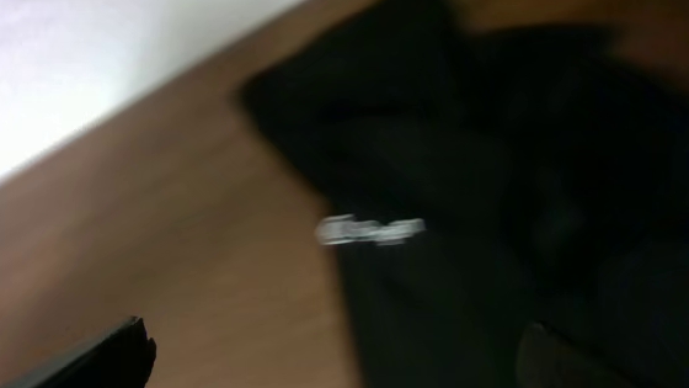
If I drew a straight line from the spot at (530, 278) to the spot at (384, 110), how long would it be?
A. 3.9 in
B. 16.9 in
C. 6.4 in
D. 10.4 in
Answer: C. 6.4 in
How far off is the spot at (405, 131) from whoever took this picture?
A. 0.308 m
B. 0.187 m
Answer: A. 0.308 m
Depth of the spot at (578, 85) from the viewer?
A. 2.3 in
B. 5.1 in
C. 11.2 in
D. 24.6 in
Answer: C. 11.2 in
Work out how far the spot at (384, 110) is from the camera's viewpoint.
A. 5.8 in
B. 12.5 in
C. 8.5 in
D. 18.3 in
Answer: B. 12.5 in
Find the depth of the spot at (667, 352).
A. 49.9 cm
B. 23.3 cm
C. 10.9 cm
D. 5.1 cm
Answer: B. 23.3 cm
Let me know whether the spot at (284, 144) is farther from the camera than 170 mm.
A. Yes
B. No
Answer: A. Yes
